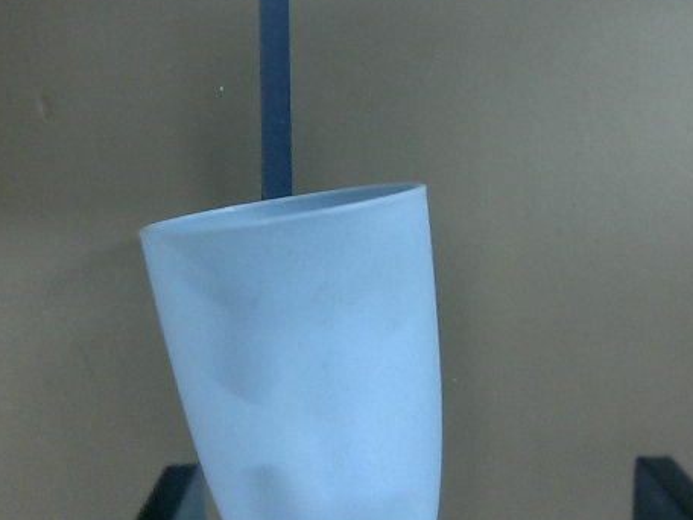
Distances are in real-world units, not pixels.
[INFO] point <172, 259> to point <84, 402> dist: 3.4 in
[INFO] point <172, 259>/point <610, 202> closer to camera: Point <172, 259>
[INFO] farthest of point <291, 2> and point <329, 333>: Point <291, 2>
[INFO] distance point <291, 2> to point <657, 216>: 6.1 in
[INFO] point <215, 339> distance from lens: 6.6 in
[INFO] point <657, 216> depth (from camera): 10.2 in
